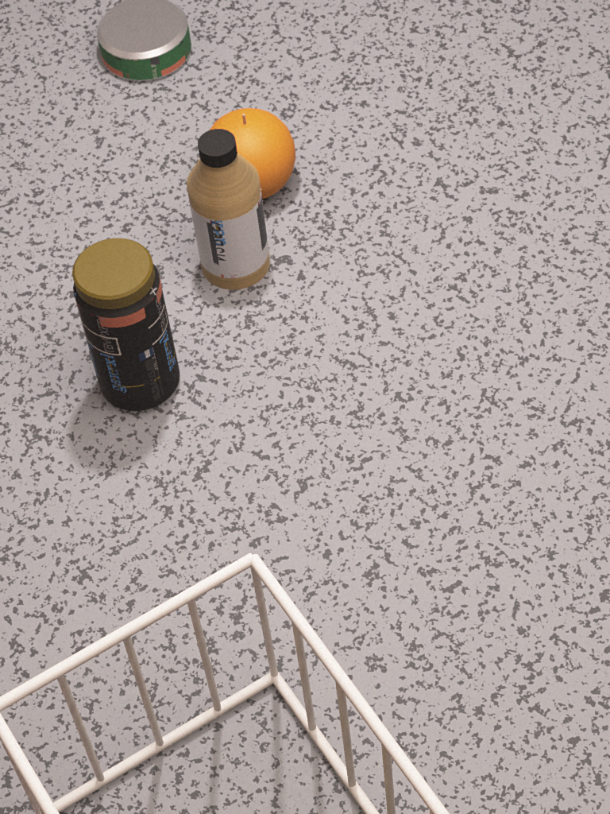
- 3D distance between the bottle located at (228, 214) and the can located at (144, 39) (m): 0.30
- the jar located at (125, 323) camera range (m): 1.31
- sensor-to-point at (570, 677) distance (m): 1.23
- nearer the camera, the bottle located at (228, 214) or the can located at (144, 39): bottle
